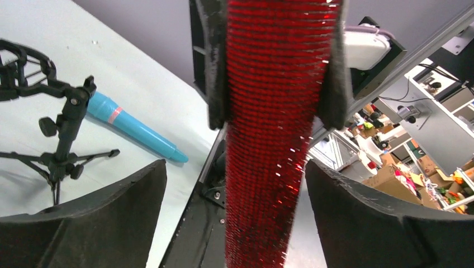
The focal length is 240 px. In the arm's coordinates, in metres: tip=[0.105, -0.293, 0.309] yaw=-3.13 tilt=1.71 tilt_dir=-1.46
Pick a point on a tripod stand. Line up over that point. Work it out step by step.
Tripod stand: pixel (60, 161)
Spot straight below the gripper: below the picture
Gap right in the picture: about -0.126 m
Gap up in the picture: about 0.114 m
Picture right, in the arm's axes = (cos(yaw), sin(yaw)) = (cos(-3.13), sin(-3.13)) = (-1.000, -0.012)
Picture up, in the arm's axes = (-sin(yaw), cos(yaw)) = (0.012, -1.000)
Move = gap right * picture right + gap up * picture up = -0.126 * (-1.000, -0.012) + 0.114 * (0.012, -1.000) = (0.127, -0.112) m
New position = tip + move = (0.105, -0.293) + (0.127, -0.112) = (0.232, -0.405) m
Distance to move = sqrt(0.127^2 + (-0.112)^2) = 0.169 m
Lined up before moving (within 0.02 m)? 0.169 >= 0.02, so no
